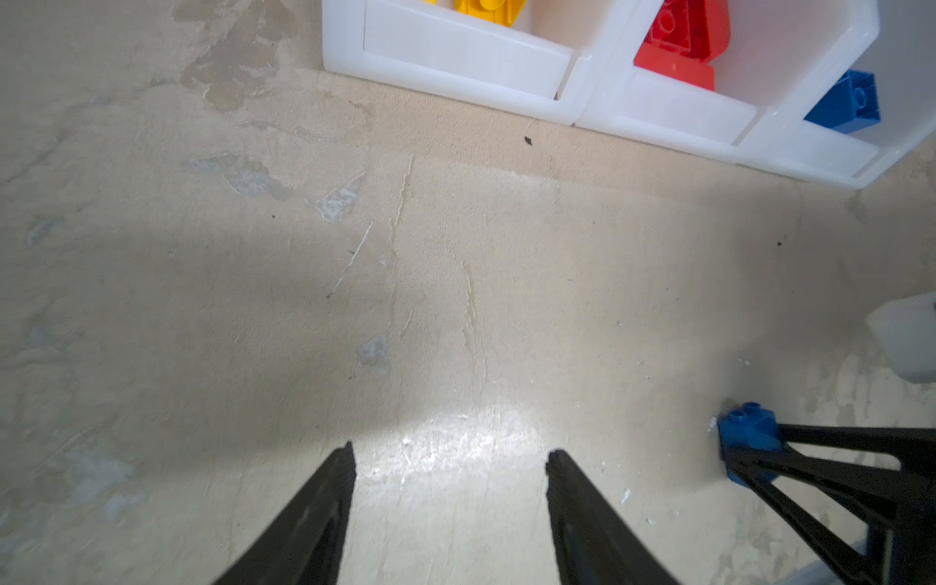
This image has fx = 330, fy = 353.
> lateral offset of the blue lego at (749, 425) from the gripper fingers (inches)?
Right 7.2 inches
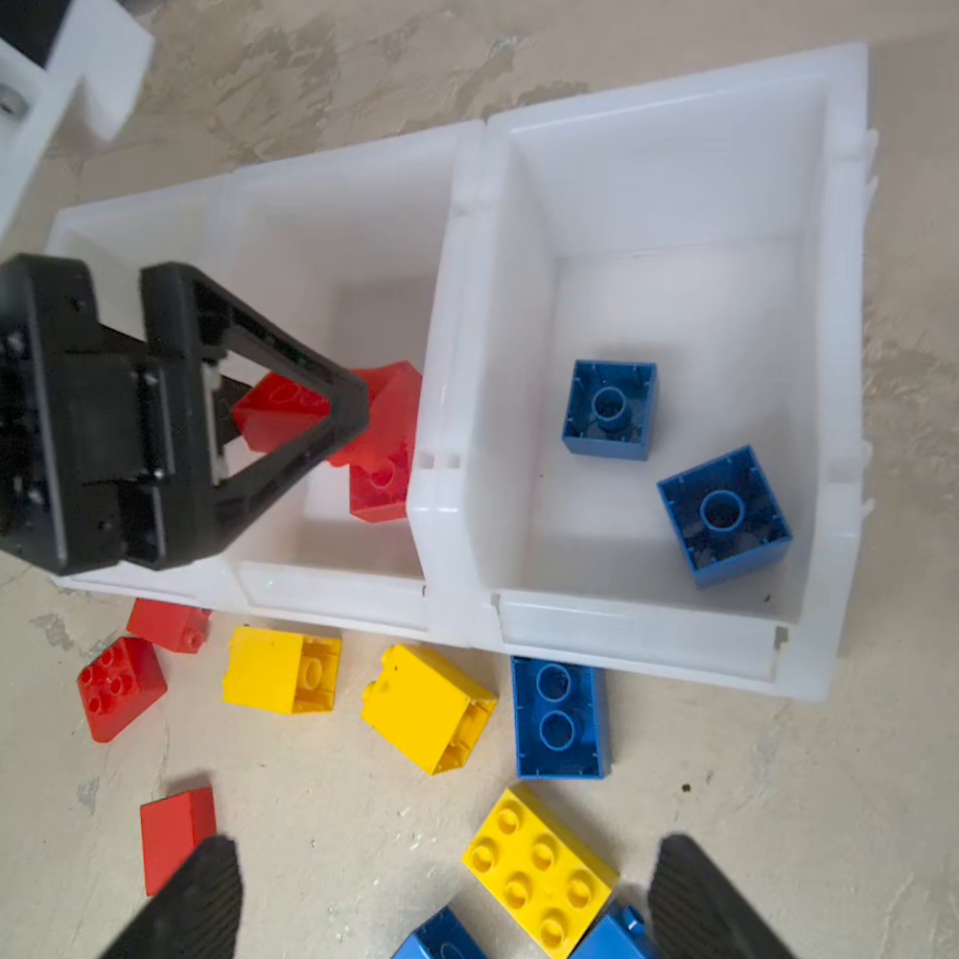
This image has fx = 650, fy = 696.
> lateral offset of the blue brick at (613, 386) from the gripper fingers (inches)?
Right 2.5 inches
